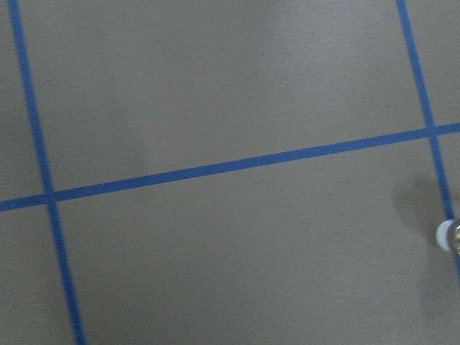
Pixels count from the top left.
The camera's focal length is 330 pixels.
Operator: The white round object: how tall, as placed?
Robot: 20 mm
